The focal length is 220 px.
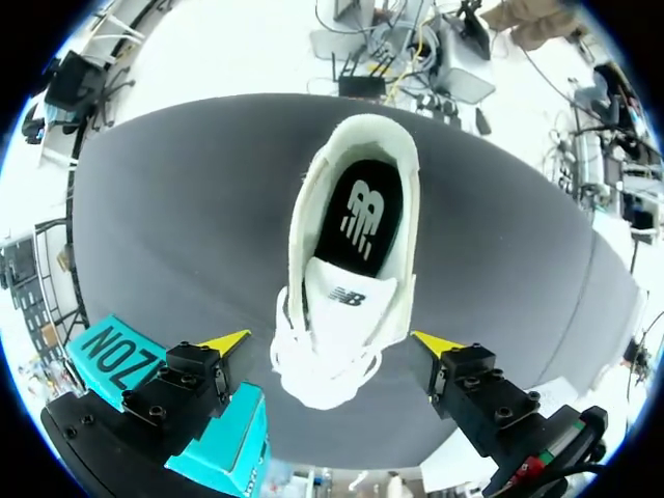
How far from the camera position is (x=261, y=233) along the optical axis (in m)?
0.222

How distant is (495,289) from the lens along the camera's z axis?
0.731 ft

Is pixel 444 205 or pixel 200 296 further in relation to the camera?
pixel 200 296

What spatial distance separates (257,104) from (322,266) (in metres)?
0.195

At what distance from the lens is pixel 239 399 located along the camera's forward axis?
0.242 meters

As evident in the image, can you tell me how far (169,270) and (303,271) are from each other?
221 mm

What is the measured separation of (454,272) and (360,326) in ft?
0.466

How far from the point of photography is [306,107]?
0.626ft

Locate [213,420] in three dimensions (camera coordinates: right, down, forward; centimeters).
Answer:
(-15.6, 21.7, 19.2)

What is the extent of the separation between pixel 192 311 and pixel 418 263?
29.6 cm

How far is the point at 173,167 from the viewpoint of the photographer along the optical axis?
0.210 metres

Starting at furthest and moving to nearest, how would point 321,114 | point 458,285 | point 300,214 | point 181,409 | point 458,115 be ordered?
point 458,115 > point 458,285 > point 321,114 > point 300,214 > point 181,409

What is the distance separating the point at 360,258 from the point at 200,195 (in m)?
0.195

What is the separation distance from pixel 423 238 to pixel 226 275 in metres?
0.224

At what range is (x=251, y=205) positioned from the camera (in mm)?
216

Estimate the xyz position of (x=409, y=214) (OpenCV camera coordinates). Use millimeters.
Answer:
(49, -26, 134)

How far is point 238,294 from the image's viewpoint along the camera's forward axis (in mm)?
240

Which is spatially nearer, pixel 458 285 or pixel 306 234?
pixel 306 234

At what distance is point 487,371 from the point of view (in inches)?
2.40

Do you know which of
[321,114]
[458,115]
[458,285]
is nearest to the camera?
[321,114]

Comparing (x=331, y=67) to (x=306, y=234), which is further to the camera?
(x=331, y=67)

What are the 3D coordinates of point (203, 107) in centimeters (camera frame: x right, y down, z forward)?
(-16.1, -18.4, 19.2)

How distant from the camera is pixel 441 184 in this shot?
7.92 inches
